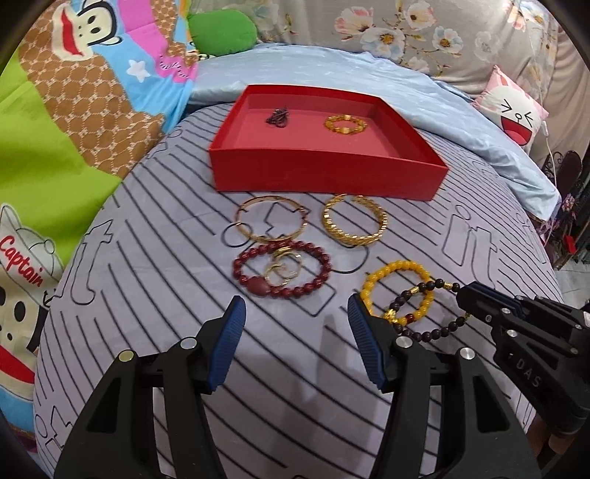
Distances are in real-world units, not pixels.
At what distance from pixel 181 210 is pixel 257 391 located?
0.169 meters

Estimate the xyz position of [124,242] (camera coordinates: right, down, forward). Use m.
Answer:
(-0.159, 0.003, 0.167)

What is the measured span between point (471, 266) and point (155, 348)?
0.287 m

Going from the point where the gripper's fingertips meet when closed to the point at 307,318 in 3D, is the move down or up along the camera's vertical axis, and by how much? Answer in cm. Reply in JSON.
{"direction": "down", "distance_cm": 1.9}

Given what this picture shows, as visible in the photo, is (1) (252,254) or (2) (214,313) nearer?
(2) (214,313)

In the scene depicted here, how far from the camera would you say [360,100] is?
345mm

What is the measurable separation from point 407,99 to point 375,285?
1.600 feet

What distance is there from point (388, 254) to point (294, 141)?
0.193 metres

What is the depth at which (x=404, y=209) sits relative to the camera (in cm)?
22.0

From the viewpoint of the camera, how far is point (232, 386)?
0.115 metres

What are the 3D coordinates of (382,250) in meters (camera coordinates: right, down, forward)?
(0.076, 0.010, 0.186)

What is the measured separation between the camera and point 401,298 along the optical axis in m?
0.154

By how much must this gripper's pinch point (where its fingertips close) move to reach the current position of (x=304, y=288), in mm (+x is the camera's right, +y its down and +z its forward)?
(7, 0, 27)

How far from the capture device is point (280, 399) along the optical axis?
0.113 metres

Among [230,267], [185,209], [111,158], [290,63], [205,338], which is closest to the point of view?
[205,338]

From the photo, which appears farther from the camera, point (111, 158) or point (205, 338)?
point (111, 158)

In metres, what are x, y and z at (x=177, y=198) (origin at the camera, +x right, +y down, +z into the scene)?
(-0.119, -0.042, 0.206)

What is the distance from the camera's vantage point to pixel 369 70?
0.639 m

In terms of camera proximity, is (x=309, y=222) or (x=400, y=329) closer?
(x=400, y=329)

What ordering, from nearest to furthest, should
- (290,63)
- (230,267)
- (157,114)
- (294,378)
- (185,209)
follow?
(294,378) < (230,267) < (185,209) < (157,114) < (290,63)

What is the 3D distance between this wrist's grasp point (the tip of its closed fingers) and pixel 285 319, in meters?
0.025

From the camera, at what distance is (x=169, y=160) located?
9.67 inches

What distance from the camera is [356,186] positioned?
0.215 metres

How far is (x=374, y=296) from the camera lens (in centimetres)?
16.0

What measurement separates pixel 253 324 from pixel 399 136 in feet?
1.027

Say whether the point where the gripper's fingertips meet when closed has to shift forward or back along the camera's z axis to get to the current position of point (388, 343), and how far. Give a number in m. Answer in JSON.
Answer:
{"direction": "back", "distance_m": 0.055}

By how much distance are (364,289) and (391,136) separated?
26.8cm
